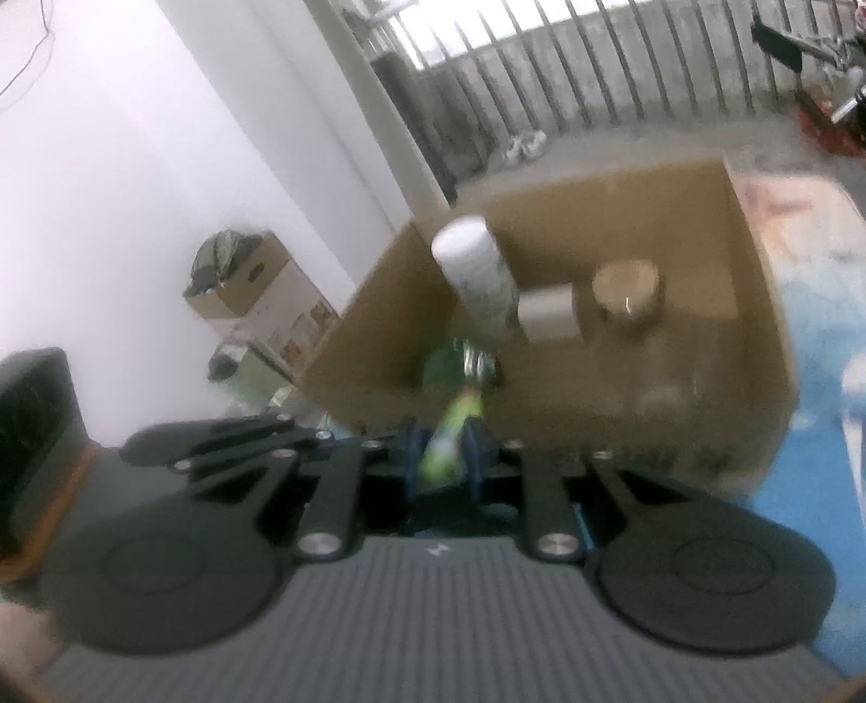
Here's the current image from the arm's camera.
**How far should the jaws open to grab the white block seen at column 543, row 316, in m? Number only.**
0.052

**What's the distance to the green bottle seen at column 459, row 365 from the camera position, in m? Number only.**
0.328

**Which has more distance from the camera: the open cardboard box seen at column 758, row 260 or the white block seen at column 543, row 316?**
white block

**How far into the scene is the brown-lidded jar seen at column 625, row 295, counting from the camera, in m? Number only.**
0.303

